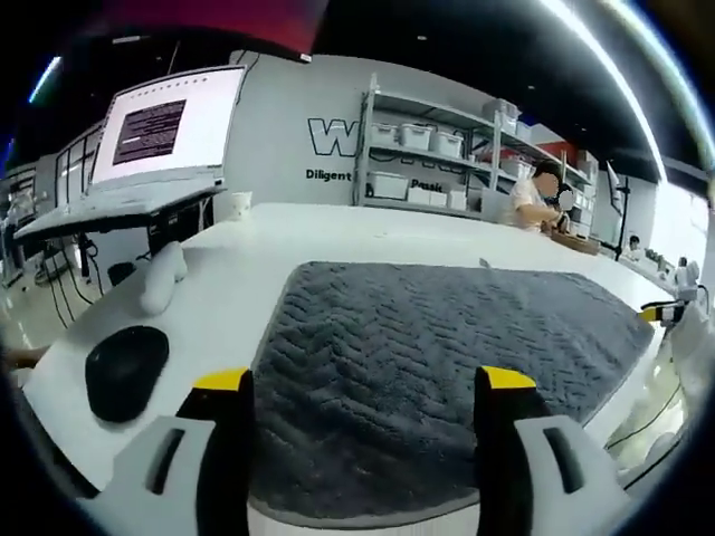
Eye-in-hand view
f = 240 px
Input: Which has the lower depth value, the spot at pixel <423, 367> or the spot at pixel <467, 403>?
Output: the spot at pixel <467, 403>
Input: Which has the lower depth value, the spot at pixel <523, 189> or the spot at pixel <334, 97>?
Output: the spot at pixel <523, 189>
Input: Which has the lower depth value, the spot at pixel <313, 135> or the spot at pixel <248, 377>?
Output: the spot at pixel <248, 377>
Input: what is distance of the spot at pixel <509, 156> to the camera
(in m)
Output: ~2.78 meters
Input: what's the real distance the spot at pixel <523, 189> to the spot at pixel <467, 403>
(in m)
Output: ~1.74 meters
